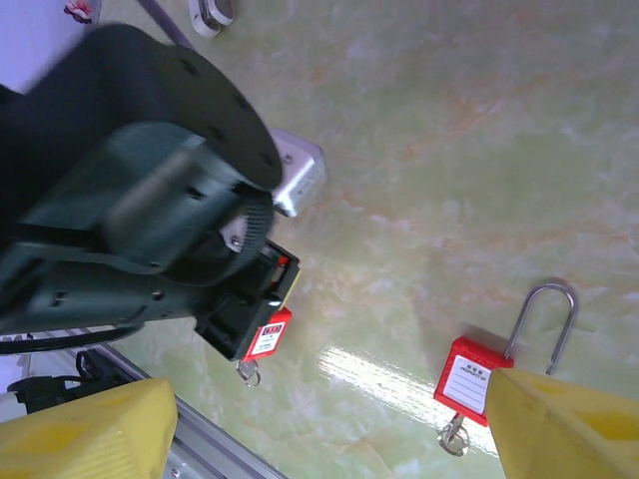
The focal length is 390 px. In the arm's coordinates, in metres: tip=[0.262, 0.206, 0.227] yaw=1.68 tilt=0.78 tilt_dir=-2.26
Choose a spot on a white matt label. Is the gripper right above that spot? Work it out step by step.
White matt label: pixel (466, 384)
Where the gripper would land: (502, 313)
Gap right in the image ~ -0.022 m
Gap up in the image ~ -0.046 m
Image right, in the arm's axes = (cos(yaw), sin(yaw)) = (cos(1.68), sin(1.68)) = (-0.109, 0.994)
Image up, in the arm's axes = (-sin(yaw), cos(yaw)) = (-0.994, -0.109)
Move = gap right * image right + gap up * image up = -0.022 * (-0.109, 0.994) + (-0.046) * (-0.994, -0.109) = (0.048, -0.017) m
Goal = tip + move = (0.262, 0.206) + (0.048, -0.017) = (0.310, 0.189) m
Distance to move = sqrt(0.048**2 + (-0.017)**2) = 0.051 m
Lined up (within 0.02 m)? 0.051 >= 0.02, so no
